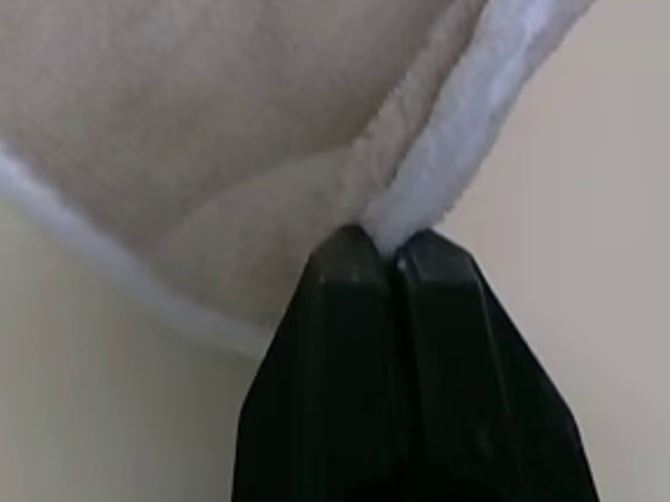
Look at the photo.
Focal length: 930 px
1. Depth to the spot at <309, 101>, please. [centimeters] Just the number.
17.8
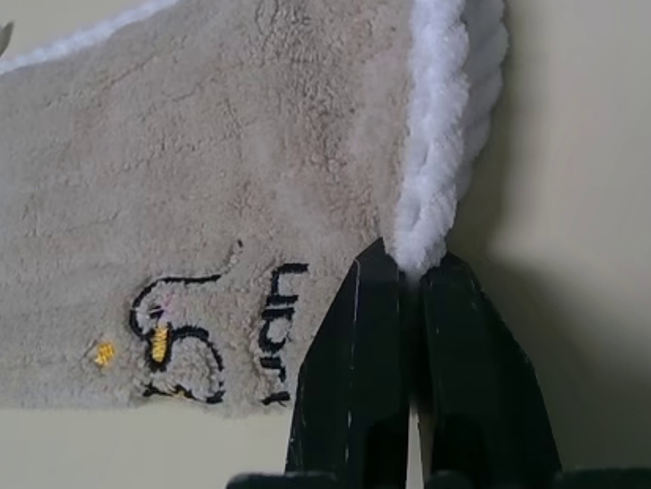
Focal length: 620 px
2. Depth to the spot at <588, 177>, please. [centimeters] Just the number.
10.9
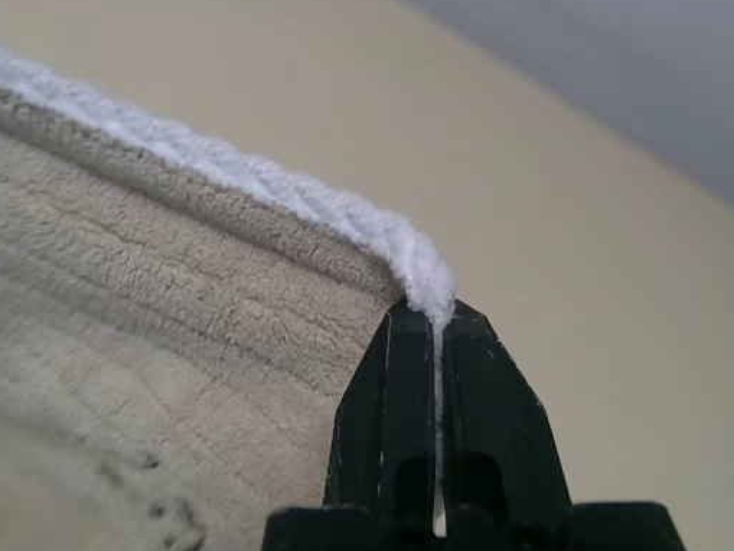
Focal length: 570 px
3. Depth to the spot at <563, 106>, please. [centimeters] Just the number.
89.9
